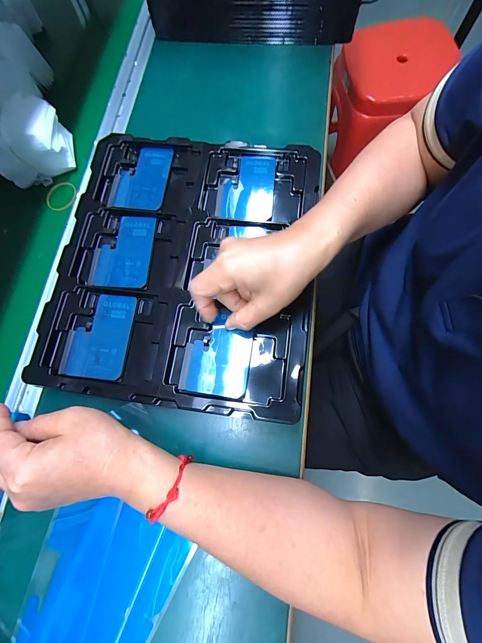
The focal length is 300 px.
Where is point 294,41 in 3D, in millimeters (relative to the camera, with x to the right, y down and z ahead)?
(86, -448, 472)

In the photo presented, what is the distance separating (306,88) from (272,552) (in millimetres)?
602

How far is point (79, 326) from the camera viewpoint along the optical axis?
318 millimetres

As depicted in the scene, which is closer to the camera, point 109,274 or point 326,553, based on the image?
point 326,553

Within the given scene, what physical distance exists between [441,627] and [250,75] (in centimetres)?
66.8

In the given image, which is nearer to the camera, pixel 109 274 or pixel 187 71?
pixel 109 274

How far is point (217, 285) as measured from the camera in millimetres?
254

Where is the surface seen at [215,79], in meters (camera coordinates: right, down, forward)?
(-0.040, -0.382, 0.467)

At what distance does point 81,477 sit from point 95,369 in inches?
4.56

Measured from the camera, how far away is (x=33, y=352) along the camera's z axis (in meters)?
0.305

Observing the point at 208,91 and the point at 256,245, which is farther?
the point at 208,91

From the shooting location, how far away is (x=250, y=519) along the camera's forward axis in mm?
232

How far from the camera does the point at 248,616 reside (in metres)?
0.271

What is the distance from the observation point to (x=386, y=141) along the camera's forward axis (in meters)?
0.299

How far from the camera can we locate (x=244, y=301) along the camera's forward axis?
0.291 meters

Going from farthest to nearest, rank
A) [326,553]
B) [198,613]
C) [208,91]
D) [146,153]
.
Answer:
[208,91] > [146,153] > [198,613] > [326,553]

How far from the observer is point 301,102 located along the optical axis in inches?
18.39

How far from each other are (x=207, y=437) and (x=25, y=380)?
0.193 meters

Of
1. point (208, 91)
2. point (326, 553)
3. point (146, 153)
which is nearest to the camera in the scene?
point (326, 553)

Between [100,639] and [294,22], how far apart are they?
0.795 metres

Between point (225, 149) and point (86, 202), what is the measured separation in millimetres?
181

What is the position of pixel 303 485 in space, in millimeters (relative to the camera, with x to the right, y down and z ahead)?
(58, 152, 274)

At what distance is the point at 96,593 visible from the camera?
0.281 meters
